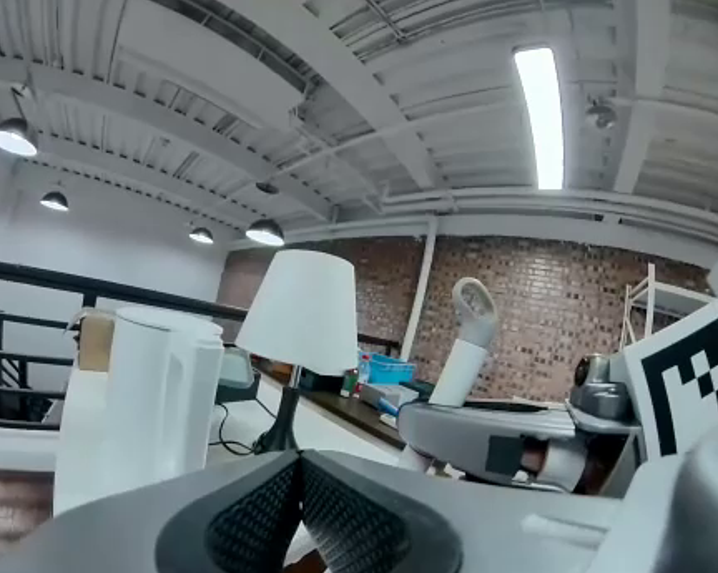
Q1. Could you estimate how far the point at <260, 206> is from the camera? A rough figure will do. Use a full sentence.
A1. Looking through the camera, the point at <260, 206> is about 178 inches away.

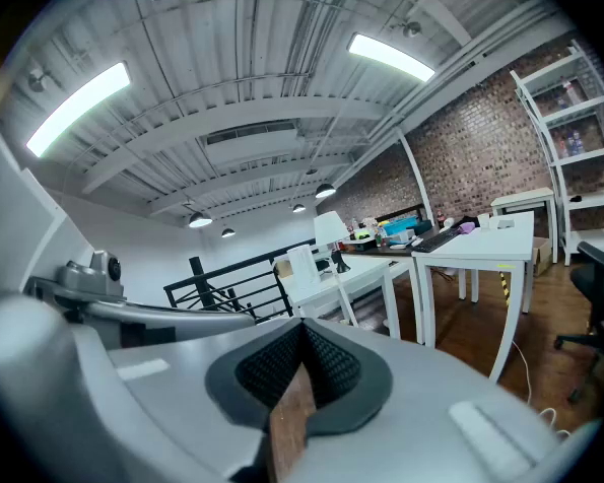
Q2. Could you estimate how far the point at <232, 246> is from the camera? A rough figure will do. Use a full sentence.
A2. Looking through the camera, the point at <232, 246> is about 189 inches away.

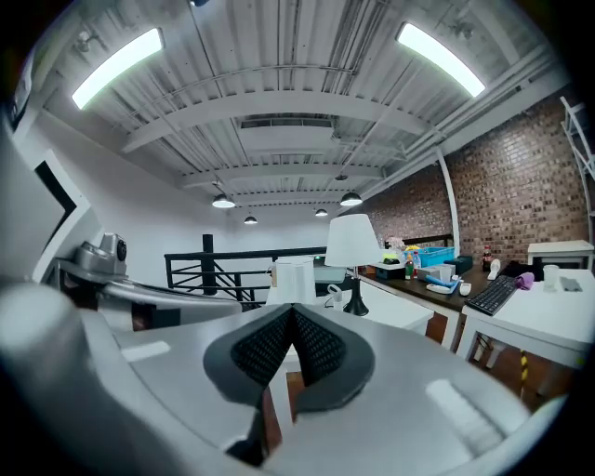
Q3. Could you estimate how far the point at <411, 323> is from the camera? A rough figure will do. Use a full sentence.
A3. Looking through the camera, the point at <411, 323> is about 13 inches away.

